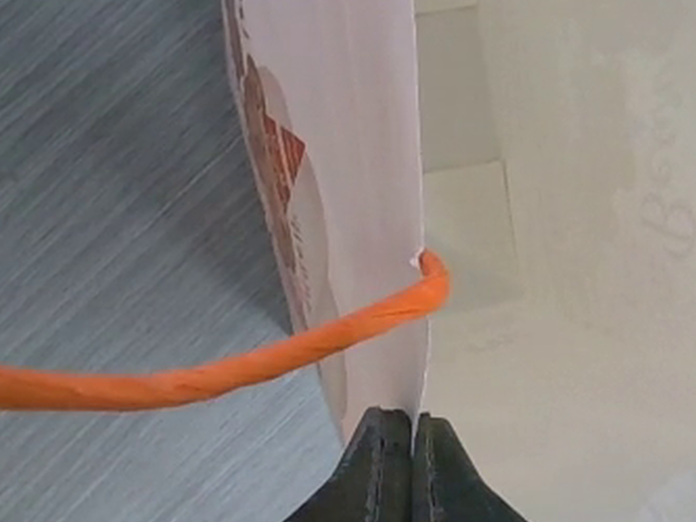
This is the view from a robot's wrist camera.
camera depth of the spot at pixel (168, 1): 36.6 cm.
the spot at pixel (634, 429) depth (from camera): 24.5 cm.
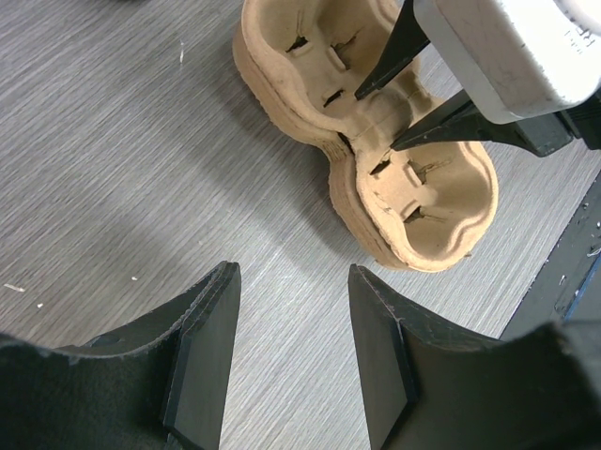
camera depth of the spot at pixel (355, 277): 13.6 cm.
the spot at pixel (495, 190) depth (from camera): 25.4 cm.
